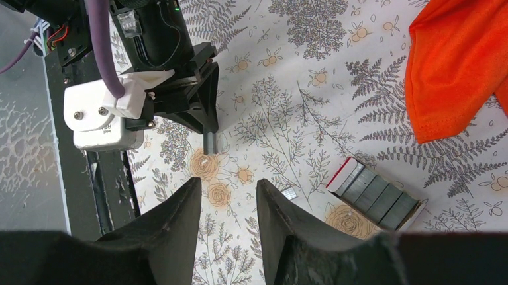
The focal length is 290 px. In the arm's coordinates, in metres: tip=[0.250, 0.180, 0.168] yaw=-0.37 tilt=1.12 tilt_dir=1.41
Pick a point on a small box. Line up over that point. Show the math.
Small box: pixel (360, 188)
Where the gripper would land: (294, 196)
Gap right in the picture ~ 0.063 m
Gap up in the picture ~ 0.005 m
Picture right, in the arm's axes = (cos(yaw), sin(yaw)) = (cos(-0.37), sin(-0.37)) = (0.932, -0.362)
Picture up, in the arm's axes = (-sin(yaw), cos(yaw)) = (0.362, 0.932)
Move = gap right * picture right + gap up * picture up = 0.063 * (0.932, -0.362) + 0.005 * (0.362, 0.932) = (0.061, -0.018) m
New position = tip + move = (0.250, 0.180) + (0.061, -0.018) = (0.311, 0.162) m
Length of the move = sqrt(0.061**2 + (-0.018)**2) = 0.064 m
Lined up before moving (within 0.02 m)? 0.064 >= 0.02, so no
